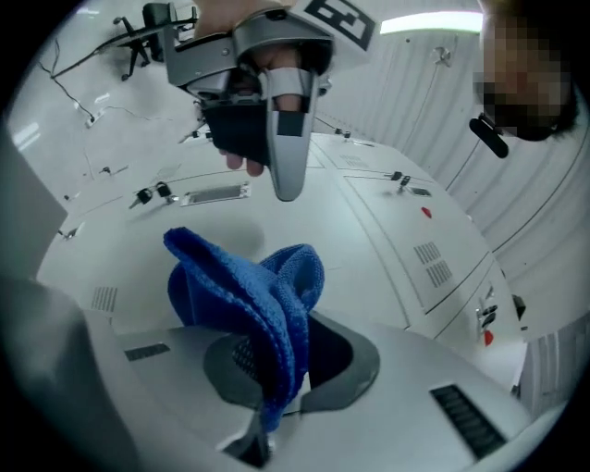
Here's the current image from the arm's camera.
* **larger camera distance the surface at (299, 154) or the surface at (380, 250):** The surface at (380, 250).
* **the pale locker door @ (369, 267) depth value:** 140 mm.
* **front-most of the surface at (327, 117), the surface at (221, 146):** The surface at (221, 146).
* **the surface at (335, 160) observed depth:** 299 mm.
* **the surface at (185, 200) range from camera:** 180 mm.
